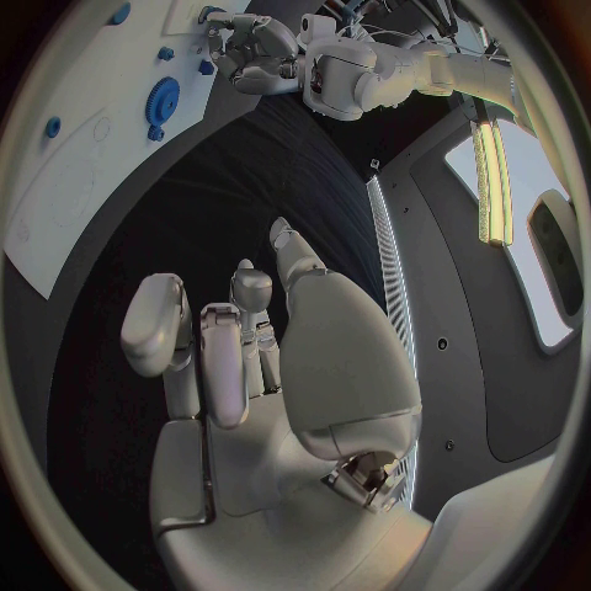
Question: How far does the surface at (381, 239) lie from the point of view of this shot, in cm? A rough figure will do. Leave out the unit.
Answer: 188

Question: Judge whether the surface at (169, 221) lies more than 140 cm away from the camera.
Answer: nope

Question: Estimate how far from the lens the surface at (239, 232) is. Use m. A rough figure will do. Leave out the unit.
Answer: 0.80

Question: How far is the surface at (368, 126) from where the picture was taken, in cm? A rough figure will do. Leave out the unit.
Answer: 201

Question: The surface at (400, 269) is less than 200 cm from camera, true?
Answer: yep

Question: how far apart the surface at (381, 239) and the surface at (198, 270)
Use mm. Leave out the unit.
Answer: 2033

